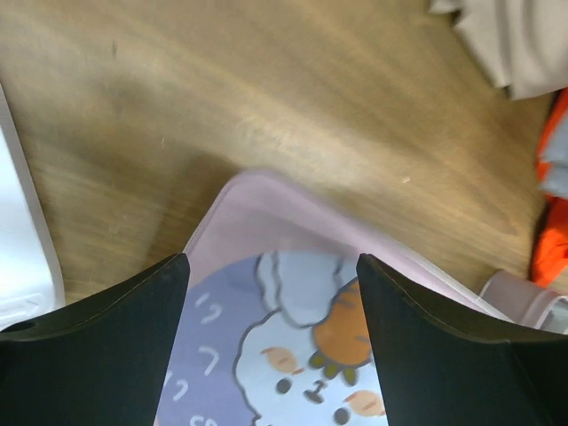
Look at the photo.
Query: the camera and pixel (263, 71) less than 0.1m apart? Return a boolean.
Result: false
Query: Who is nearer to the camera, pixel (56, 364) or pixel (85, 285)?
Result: pixel (56, 364)
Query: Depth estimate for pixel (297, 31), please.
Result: 0.192m
